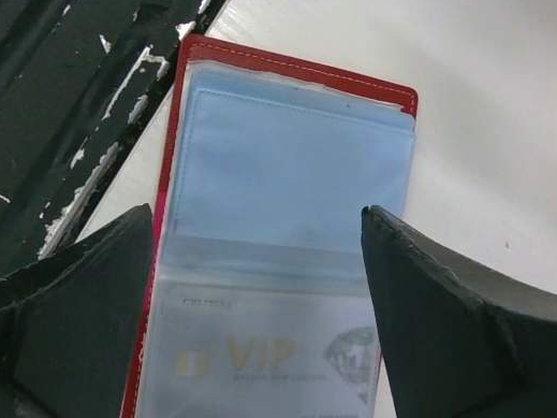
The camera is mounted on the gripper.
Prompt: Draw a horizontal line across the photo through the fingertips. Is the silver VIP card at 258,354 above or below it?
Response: below

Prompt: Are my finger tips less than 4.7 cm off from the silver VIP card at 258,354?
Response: no

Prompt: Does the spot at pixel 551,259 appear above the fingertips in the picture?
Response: no

